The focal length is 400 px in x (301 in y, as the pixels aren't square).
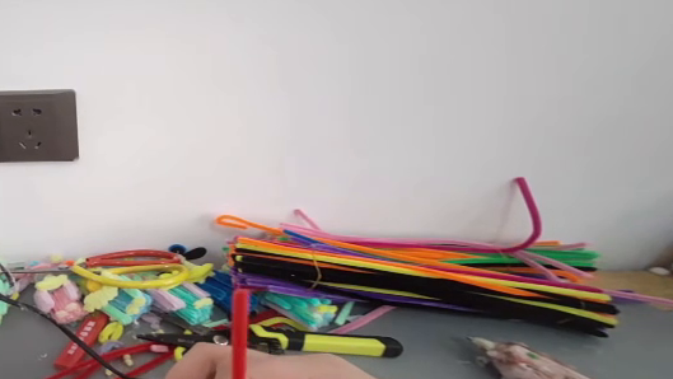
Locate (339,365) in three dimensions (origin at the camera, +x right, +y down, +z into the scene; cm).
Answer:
(0.2, 10.2, 20.8)

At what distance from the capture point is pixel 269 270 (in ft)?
1.172

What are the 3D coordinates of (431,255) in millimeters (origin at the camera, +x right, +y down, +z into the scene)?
(78, 85, 507)

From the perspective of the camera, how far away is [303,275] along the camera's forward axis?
37.4 centimetres

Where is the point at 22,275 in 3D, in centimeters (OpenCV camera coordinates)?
(-28.2, 12.2, 32.4)

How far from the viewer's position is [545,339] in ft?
1.576

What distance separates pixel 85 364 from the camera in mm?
268

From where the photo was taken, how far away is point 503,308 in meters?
0.480

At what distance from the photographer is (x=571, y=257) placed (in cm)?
55.7

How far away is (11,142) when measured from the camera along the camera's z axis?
269 mm

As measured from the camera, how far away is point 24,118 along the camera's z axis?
0.864 feet

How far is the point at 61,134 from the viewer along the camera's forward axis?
0.290 m
